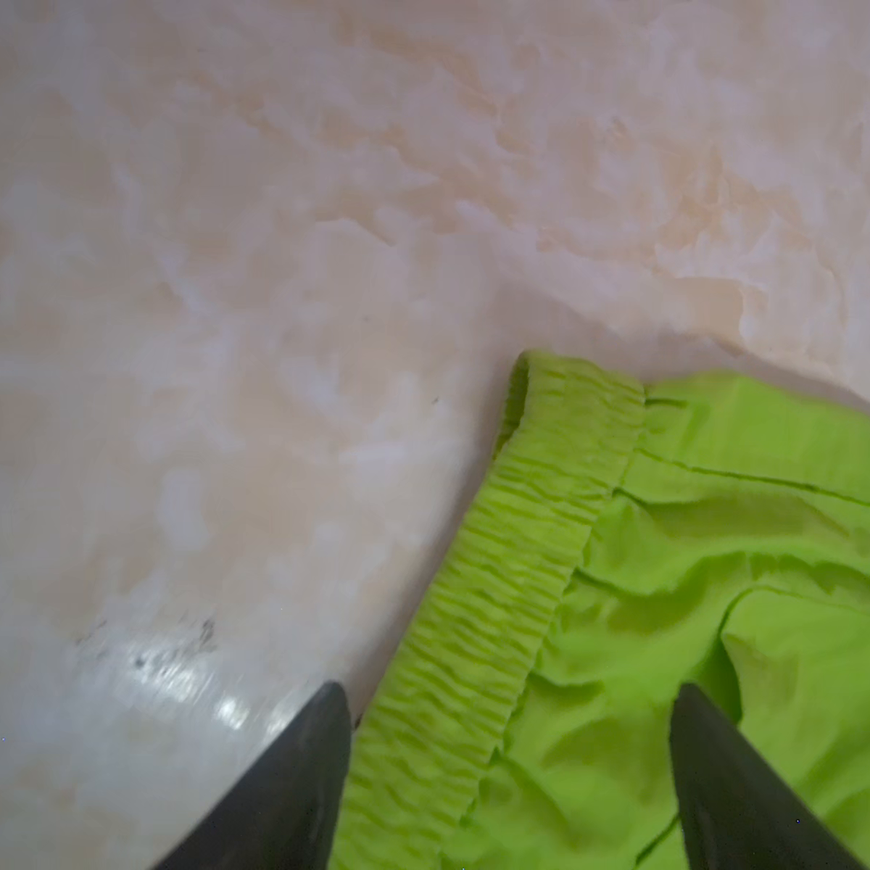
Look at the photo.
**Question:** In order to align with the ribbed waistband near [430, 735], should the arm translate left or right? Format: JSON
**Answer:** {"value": "left"}

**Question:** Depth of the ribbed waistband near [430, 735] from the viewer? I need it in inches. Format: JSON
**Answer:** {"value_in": 6.3}

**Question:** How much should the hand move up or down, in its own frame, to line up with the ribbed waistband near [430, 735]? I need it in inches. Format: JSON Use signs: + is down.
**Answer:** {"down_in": 2.7}

